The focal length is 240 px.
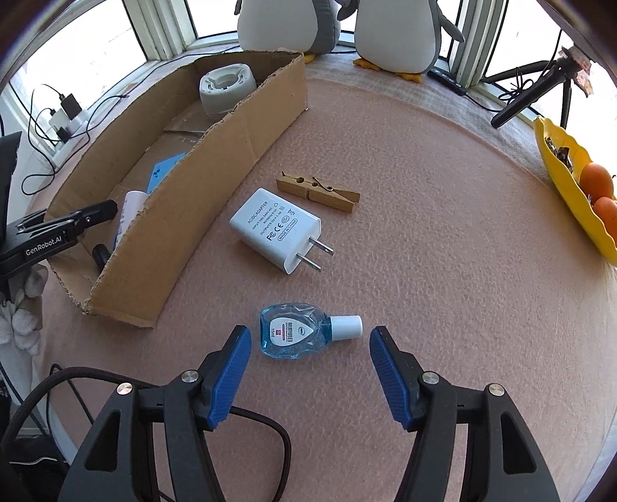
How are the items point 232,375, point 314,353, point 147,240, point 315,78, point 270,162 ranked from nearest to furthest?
point 232,375 → point 147,240 → point 314,353 → point 270,162 → point 315,78

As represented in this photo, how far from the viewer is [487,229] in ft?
0.50

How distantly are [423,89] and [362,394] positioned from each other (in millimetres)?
359

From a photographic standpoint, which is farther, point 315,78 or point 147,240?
point 315,78

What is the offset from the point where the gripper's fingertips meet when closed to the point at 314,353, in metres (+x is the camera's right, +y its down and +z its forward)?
(0.001, 0.012, 0.002)

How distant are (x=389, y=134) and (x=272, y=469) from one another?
0.28m

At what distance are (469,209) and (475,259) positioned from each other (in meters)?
0.04

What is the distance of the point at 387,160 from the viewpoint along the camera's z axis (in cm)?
17.8

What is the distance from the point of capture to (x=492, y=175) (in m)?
0.17

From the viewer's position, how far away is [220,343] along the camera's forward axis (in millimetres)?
135

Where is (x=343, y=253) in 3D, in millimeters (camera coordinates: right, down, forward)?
(22, -9, 151)

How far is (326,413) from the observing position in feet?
0.39

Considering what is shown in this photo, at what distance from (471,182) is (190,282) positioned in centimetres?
24.5

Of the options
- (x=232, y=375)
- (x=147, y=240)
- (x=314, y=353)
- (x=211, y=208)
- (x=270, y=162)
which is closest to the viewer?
(x=232, y=375)

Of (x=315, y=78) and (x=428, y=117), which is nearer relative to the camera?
(x=428, y=117)

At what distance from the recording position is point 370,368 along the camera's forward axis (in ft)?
0.41

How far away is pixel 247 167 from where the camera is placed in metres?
0.17

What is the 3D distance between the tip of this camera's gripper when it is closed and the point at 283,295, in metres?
0.03

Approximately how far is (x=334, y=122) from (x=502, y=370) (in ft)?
0.83

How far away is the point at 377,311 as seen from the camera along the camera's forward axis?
138mm

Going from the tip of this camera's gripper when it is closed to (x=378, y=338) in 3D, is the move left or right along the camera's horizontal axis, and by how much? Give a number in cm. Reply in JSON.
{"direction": "right", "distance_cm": 3.0}

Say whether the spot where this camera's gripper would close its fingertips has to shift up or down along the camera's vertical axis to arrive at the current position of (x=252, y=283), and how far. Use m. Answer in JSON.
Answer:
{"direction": "up", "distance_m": 0.027}

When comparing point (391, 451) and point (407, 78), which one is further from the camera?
point (407, 78)

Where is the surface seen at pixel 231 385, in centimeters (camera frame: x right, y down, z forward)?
(-3.0, 4.5, 8.1)

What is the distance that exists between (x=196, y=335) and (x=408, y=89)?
0.35 m

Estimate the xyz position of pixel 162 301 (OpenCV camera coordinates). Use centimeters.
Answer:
(-10.1, 2.3, 13.9)

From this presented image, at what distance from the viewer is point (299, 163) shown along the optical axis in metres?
0.18
